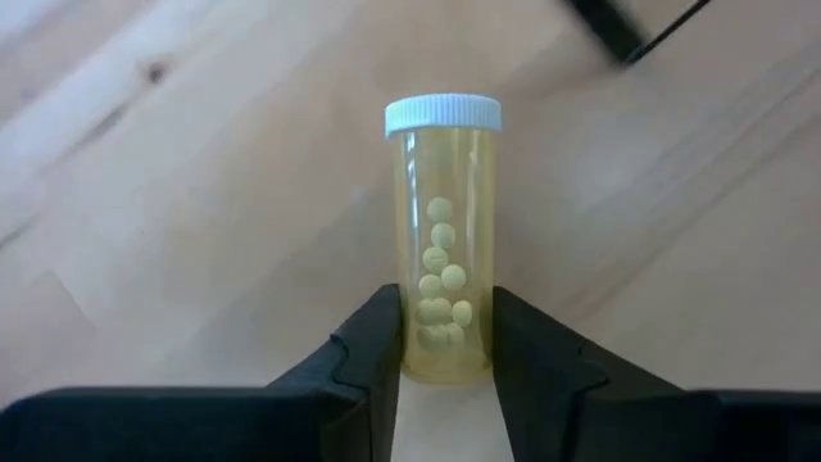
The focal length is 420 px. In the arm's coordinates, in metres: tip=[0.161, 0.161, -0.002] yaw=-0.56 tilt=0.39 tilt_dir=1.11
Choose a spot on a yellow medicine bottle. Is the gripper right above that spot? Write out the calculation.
Yellow medicine bottle: at (443, 193)
Where the gripper would land: (451, 307)
Error right in the image ≈ -0.003 m
Error up in the image ≈ 0.028 m
Image right, in the arm's axes = (cos(yaw), sin(yaw)) = (cos(-0.56), sin(-0.56)) = (0.847, -0.531)
Image up, in the arm's axes = (-sin(yaw), cos(yaw)) = (0.531, 0.847)
Move = error right × image right + error up × image up = -0.003 × (0.847, -0.531) + 0.028 × (0.531, 0.847) = (0.012, 0.025) m
Target = tip + move = (0.161, 0.161) + (0.012, 0.025) = (0.173, 0.186) m
Length of the move = √(0.012² + 0.025²) = 0.028 m
Lined up (within 0.02 m)? 0.028 ≥ 0.02, so no
